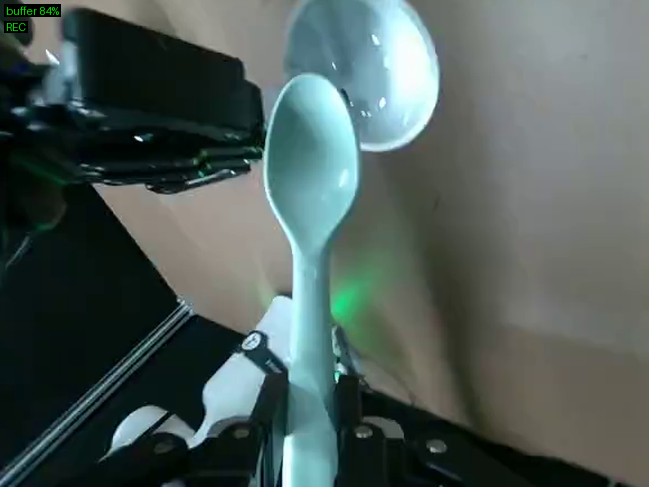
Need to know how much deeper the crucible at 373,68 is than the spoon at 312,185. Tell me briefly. Roughly 17.8 centimeters farther from the camera.
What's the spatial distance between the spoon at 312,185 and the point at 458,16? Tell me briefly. It comes to 25.9 centimeters.
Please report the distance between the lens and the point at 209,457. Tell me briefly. It's 9.9 centimeters away.
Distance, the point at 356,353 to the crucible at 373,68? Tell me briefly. Approximately 63.5 centimeters.
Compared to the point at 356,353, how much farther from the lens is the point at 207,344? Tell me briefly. Roughly 43.1 centimeters.
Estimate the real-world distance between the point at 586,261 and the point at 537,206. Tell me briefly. It comes to 7.3 centimeters.
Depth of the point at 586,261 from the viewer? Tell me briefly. It's about 40.5 centimeters away.
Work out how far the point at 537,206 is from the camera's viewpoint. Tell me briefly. Around 39.9 centimeters.
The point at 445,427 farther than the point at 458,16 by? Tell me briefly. 49.9 centimeters more distance.
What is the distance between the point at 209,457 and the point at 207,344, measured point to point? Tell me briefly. I'd say 125.9 centimeters.
